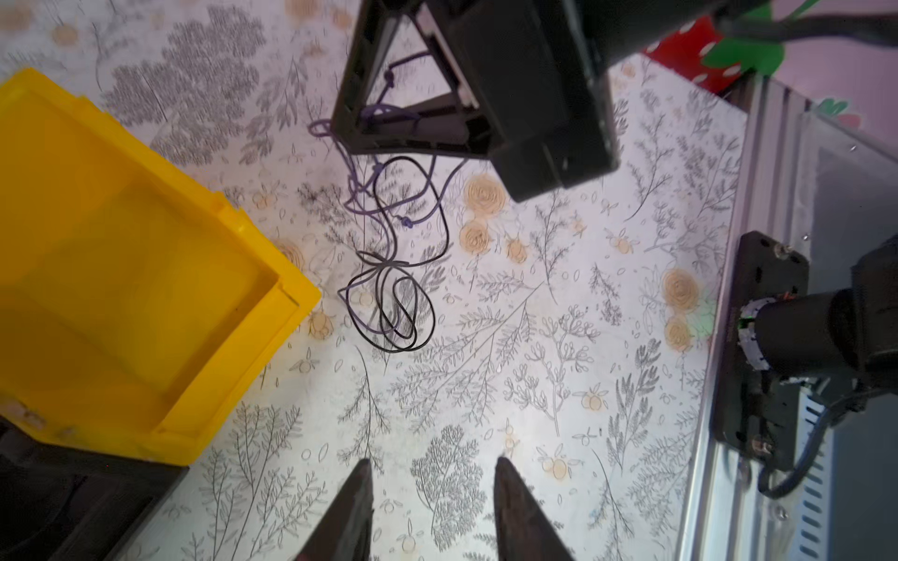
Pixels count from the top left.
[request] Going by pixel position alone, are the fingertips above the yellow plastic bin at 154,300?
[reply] No.
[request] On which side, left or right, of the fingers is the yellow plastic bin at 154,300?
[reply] Left.
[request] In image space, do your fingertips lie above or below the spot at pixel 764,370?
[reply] Below.
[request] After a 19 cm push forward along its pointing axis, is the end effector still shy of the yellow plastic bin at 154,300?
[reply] No.
